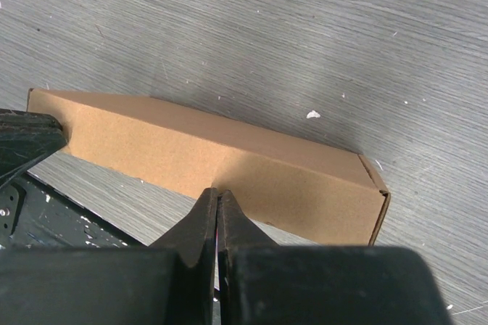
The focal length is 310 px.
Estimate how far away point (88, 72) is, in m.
0.32
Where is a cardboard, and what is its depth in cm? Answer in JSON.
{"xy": [308, 187], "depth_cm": 13.7}
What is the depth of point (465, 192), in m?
0.23
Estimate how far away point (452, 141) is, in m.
0.23
